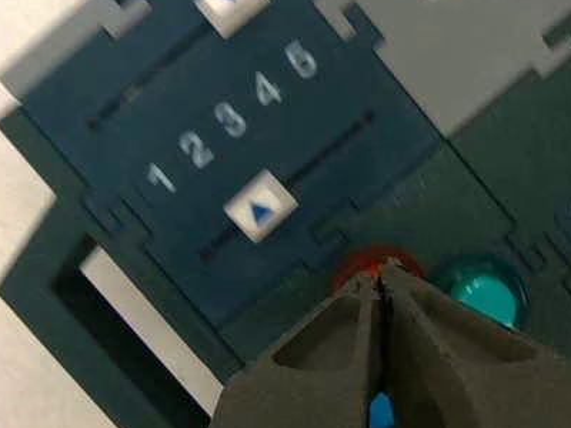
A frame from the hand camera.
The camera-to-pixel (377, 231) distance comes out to 201 mm.
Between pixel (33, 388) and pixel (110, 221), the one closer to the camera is pixel (110, 221).
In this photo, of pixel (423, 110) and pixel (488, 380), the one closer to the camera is pixel (488, 380).
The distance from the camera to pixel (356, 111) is 197 mm.
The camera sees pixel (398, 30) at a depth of 194 mm.
